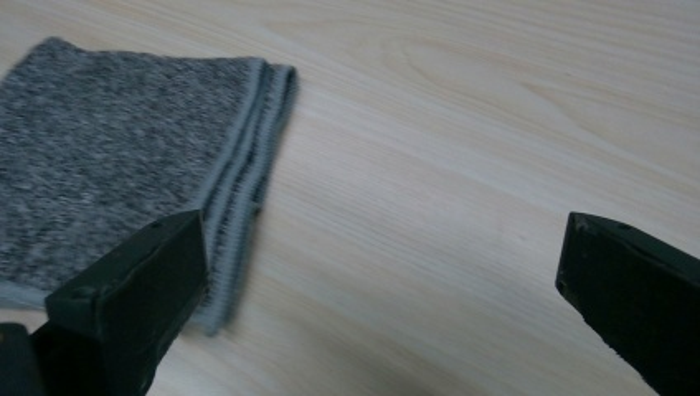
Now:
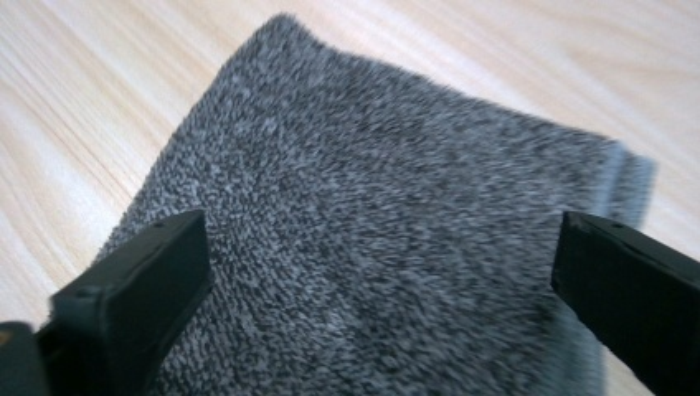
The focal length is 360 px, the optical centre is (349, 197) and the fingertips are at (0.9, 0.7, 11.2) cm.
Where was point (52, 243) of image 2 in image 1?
out of view
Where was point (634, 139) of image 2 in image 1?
[301, 61]
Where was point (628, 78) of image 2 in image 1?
[300, 30]
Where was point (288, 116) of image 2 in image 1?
[53, 92]
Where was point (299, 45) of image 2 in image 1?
[62, 52]
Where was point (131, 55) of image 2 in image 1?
out of view
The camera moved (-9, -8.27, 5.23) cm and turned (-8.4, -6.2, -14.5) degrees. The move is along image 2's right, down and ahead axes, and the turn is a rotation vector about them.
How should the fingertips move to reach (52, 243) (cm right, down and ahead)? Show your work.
Same point in image 1: out of view, so can't triangulate
Depth ≈ 12.4 cm
Right of the camera ≈ -10.4 cm
Down from the camera ≈ 1.6 cm
From the fingertips = (right, down, depth) - fingertips = (-10.4, 1.6, 12.4) - (0.9, 0.7, 11.2) = (-11.3, 0.9, 1.2) cm
Between the fingers? no
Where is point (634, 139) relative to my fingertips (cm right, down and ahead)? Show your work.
Same point in image 1: (301, 61)
Lens distortion: small
With the camera's turn undone = (301, 61) rotated by (8.4, 6.2, 14.5) degrees = (383, -6)
Shift in x = 383 - 634 = -251 px
Pixels from centre = 383 - 349 = 34 px
Depth = (focal length * move right - pixels from centre * move ahead) / shift = (360 * (-9) - 34 * 5.23) / (-251) = (-3240 - 177.82) / (-251) = -3417.82 / (-251) = 13.6 cm
Right of the camera = (x - centre x) * depth / focal length = (634 - 349) * 13.6 / 360 = 10.8 cm
Down from the camera = (y - centre y) * depth / focal length = (139 - 197) * 13.6 / 360 = -2.2 cm
From the fingertips = (right, down, depth) - fingertips = (10.8, -2.2, 13.6) - (0.9, 0.7, 11.2) = (9.9, -2.9, 2.4) cm
Between the fingers? no
